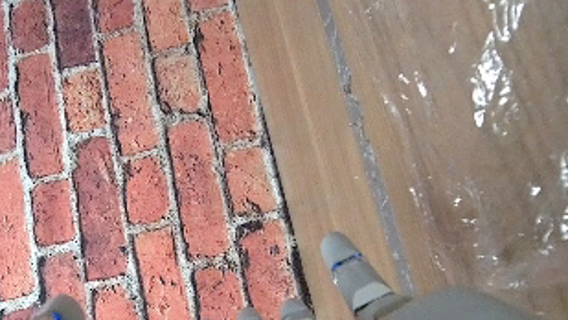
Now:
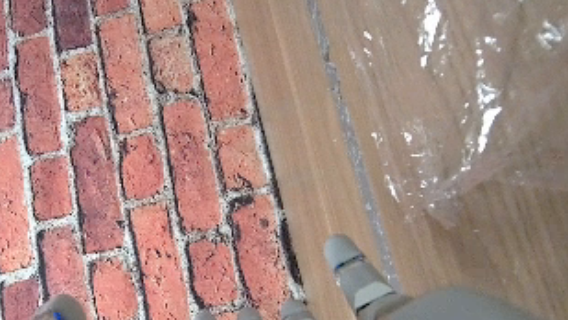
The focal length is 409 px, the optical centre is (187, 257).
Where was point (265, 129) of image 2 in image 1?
[275, 151]
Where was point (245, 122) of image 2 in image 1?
[254, 144]
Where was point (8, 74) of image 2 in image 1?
[8, 93]
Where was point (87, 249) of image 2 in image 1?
[89, 276]
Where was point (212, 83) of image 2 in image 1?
[219, 103]
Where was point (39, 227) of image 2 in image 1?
[40, 252]
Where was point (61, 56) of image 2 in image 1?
[63, 74]
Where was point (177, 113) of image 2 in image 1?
[183, 134]
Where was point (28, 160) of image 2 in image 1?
[30, 184]
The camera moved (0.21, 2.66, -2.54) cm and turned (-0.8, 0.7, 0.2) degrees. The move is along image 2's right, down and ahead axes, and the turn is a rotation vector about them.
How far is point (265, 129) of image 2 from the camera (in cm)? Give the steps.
Same point in image 1: (275, 151)
Lens distortion: small, but non-square pixels can throw off triangulation
Depth ≈ 55.4 cm
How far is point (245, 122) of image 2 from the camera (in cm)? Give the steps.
Same point in image 1: (254, 144)
Lens distortion: small, but non-square pixels can throw off triangulation
Depth ≈ 57.3 cm
